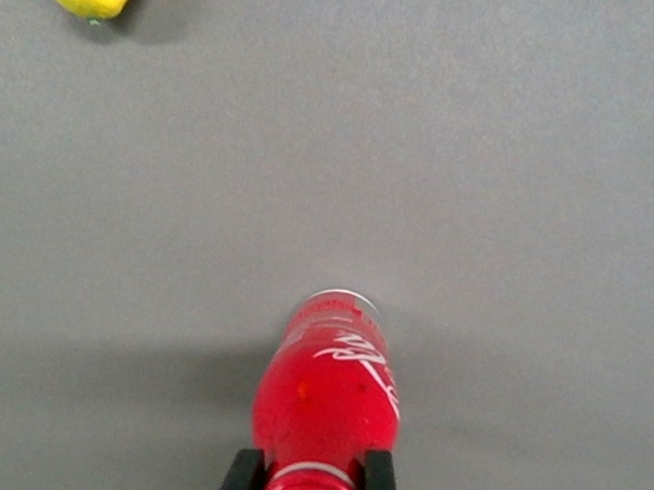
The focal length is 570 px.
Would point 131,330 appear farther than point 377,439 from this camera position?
Yes

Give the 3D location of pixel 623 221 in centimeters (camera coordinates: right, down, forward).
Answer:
(15.3, -1.2, 28.9)

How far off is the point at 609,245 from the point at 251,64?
205mm

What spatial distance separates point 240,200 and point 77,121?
9.3 cm

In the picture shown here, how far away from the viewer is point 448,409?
304mm

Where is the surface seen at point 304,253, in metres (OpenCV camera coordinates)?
(-0.012, 0.005, 0.299)

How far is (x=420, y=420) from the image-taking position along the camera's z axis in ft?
1.00

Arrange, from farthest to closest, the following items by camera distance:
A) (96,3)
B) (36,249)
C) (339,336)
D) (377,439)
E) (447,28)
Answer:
1. (36,249)
2. (447,28)
3. (96,3)
4. (339,336)
5. (377,439)

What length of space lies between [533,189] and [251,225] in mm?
147

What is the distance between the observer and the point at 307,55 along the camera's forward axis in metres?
0.29

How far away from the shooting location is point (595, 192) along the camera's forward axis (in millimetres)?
288

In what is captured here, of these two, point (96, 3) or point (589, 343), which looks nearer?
point (96, 3)

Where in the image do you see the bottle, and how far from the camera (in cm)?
[323, 405], 16.3 cm

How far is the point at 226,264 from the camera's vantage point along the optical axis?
0.30 meters

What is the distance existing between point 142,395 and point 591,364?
246 mm

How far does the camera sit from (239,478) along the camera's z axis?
13.0cm

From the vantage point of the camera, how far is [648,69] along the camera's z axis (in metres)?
0.28

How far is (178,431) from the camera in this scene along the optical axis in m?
0.31
